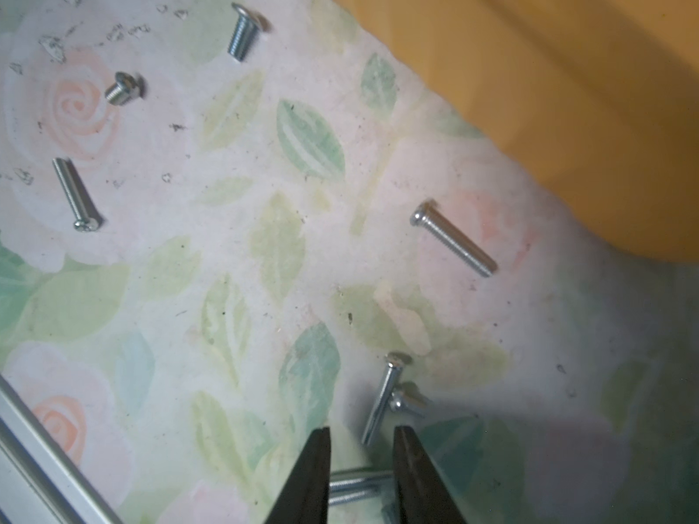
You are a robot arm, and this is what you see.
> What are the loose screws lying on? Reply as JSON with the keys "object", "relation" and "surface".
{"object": "screws", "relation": "on", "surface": "floral-patterned surface"}
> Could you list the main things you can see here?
Metal screws, a yellow-orange object, a silvery metal strip, dark gripper fingers, a floral surface
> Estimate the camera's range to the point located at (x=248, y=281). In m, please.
0.120 meters
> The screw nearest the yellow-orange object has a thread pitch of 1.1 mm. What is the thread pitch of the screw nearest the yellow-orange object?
1.1 mm
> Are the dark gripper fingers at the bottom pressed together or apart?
The gripper fingers are apart, with a gap between them.
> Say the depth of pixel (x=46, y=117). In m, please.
0.136 meters
